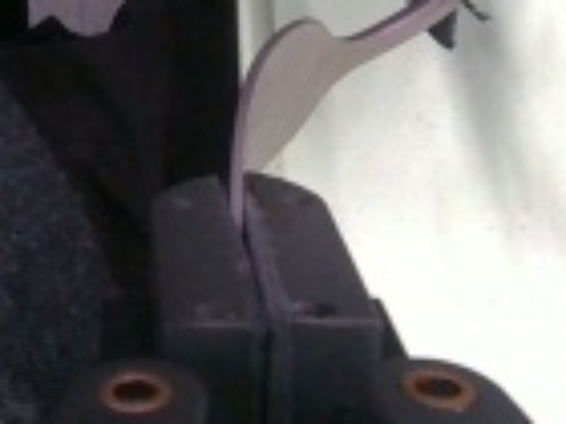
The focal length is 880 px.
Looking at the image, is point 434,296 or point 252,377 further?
point 434,296

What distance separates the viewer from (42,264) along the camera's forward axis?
24.4cm

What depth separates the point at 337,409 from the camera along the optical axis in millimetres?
80

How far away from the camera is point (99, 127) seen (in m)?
0.315

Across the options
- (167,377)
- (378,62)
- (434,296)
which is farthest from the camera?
(378,62)

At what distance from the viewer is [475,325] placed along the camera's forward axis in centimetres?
20.7

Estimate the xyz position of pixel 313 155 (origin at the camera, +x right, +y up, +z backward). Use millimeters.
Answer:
(7, 14, -228)

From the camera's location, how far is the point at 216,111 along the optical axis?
318 mm

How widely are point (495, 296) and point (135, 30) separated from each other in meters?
0.197

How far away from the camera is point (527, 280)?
21.2 centimetres

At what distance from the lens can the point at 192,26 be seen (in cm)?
34.5

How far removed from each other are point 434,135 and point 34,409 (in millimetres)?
120

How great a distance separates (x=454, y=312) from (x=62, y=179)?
5.20 inches

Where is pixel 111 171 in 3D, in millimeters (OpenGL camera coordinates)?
(-61, 14, -304)

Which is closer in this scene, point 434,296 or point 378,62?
point 434,296

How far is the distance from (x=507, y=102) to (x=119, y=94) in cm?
14.9

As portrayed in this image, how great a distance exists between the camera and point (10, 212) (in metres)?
0.249

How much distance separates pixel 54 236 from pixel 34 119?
0.251 feet

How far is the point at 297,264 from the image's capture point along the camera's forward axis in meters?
0.091

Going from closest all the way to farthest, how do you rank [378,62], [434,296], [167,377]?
[167,377] → [434,296] → [378,62]

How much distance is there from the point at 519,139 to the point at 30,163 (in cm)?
14.4

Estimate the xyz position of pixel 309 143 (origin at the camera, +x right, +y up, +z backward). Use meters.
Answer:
(0.006, 0.018, -0.230)
